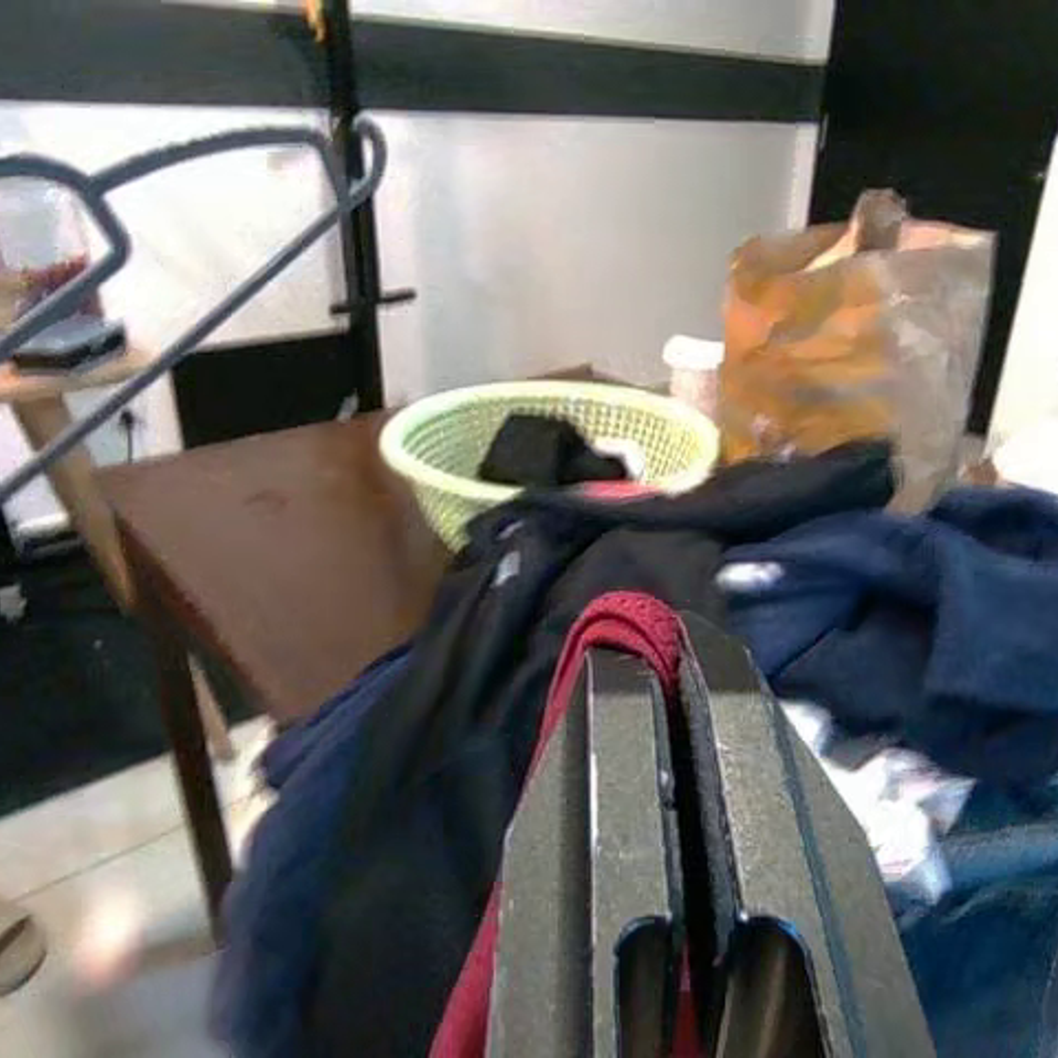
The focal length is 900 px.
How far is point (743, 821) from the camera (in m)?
0.074
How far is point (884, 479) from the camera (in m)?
0.394
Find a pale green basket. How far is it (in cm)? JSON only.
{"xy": [435, 441], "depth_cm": 81.8}
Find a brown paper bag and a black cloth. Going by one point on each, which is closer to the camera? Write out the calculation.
Brown paper bag: pixel (856, 320), depth: about 67.3 cm
Black cloth: pixel (536, 450), depth: about 77.5 cm
Depths: 67.3 < 77.5
Closer to the camera: brown paper bag
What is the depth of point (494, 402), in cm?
83.3
